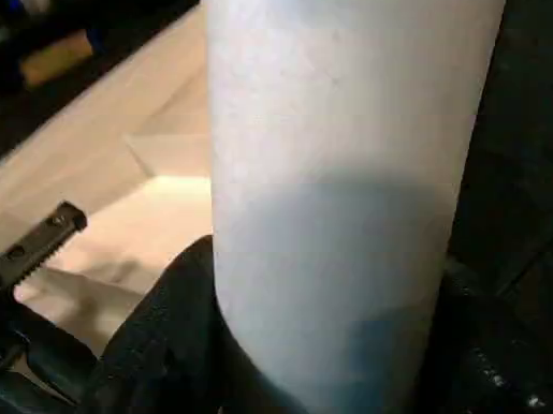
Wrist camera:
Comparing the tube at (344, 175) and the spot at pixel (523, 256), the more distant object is the spot at pixel (523, 256).
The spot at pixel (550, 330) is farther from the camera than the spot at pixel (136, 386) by 4.0 inches.
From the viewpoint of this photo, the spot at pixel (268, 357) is 2.8 inches away.
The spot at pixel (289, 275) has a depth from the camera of 2.6 inches.
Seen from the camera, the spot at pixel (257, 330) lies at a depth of 2.8 inches.
